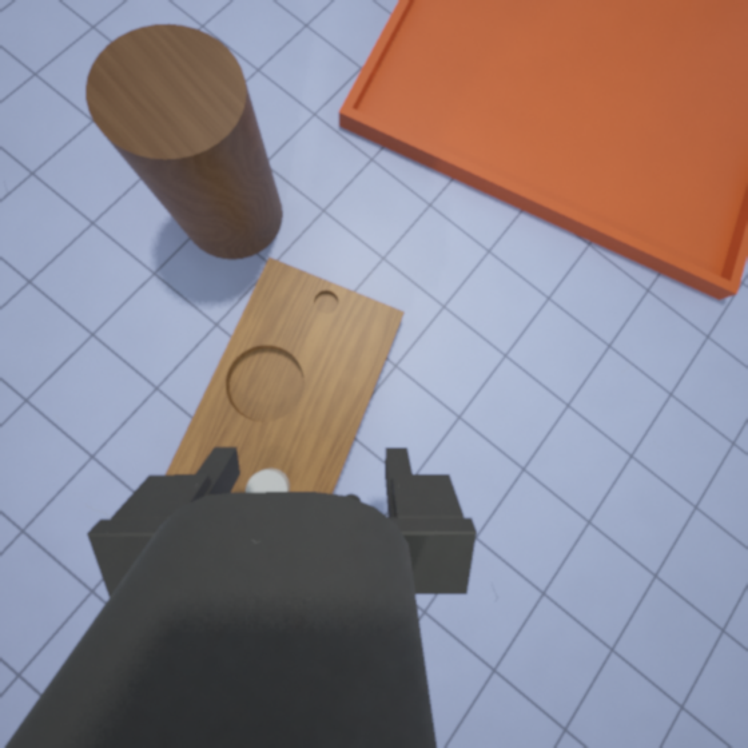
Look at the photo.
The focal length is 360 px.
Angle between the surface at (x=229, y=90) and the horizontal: 0 deg
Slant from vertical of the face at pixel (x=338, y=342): 90 deg
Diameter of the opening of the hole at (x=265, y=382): 41 mm
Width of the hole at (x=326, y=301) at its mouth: 14 mm
